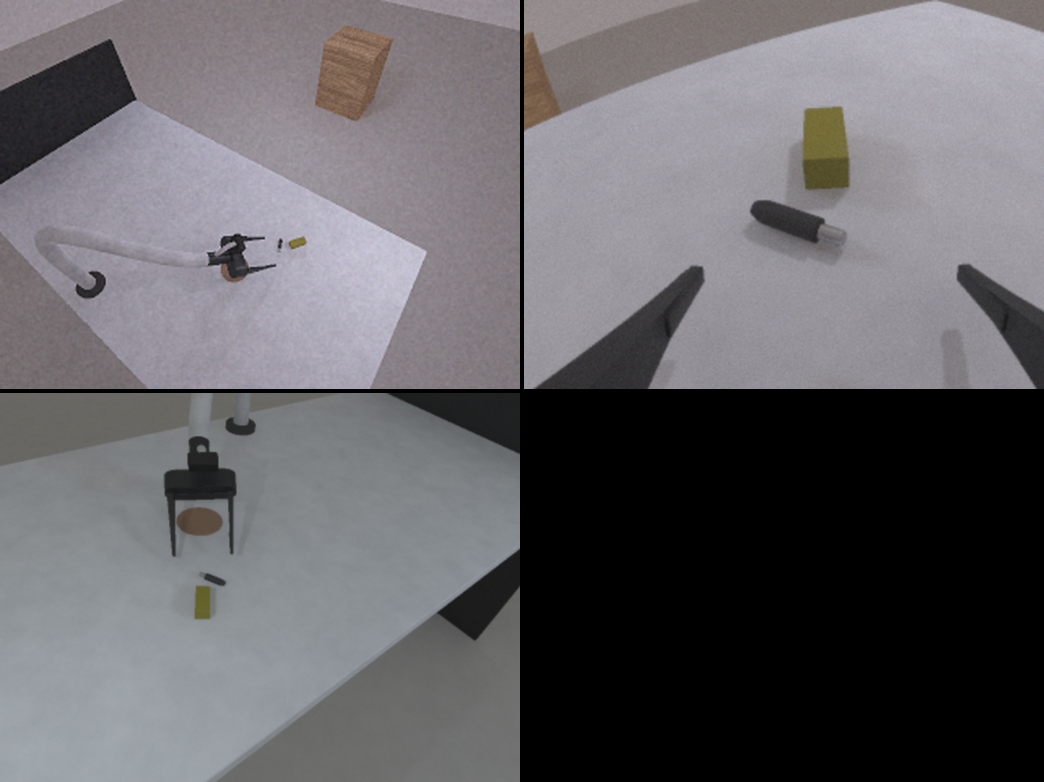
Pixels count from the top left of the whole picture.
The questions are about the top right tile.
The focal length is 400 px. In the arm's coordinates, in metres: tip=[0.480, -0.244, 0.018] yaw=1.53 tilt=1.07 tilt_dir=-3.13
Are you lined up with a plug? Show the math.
Plug: pixel (797, 223)
Going straight down, the gripper lands at: (835, 308)
Offset right in the picture ~ -0.016 m
Offset up in the picture ~ 0.041 m
Picture right, in the arm's axes = (cos(yaw), sin(yaw)) = (cos(1.53), sin(1.53)) = (0.041, 0.999)
Picture up, in the arm's axes = (-sin(yaw), cos(yaw)) = (-0.999, 0.041)
Move = offset right * picture right + offset up * picture up = -0.016 * (0.041, 0.999) + 0.041 * (-0.999, 0.041) = (-0.042, -0.014) m
Target = tip + move = (0.480, -0.244) + (-0.042, -0.014) = (0.438, -0.258) m
Distance to move = sqrt((-0.042)**2 + (-0.014)**2) = 0.044 m
Lined up (within 0.02 m)? 0.044 >= 0.02, so no
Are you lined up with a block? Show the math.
Block: pixel (825, 149)
Going straight down, the gripper lands at: (835, 308)
Offset right in the picture ~ -0.001 m
Offset up in the picture ~ 0.089 m
Picture right, in the arm's axes = (cos(yaw), sin(yaw)) = (cos(1.53), sin(1.53)) = (0.041, 0.999)
Picture up, in the arm's axes = (-sin(yaw), cos(yaw)) = (-0.999, 0.041)
Move = offset right * picture right + offset up * picture up = -0.001 * (0.041, 0.999) + 0.089 * (-0.999, 0.041) = (-0.089, 0.003) m
Target = tip + move = (0.480, -0.244) + (-0.089, 0.003) = (0.391, -0.241) m
Distance to move = sqrt((-0.089)**2 + 0.003**2) = 0.089 m
Lined up (within 0.02 m)? 0.089 >= 0.02, so no
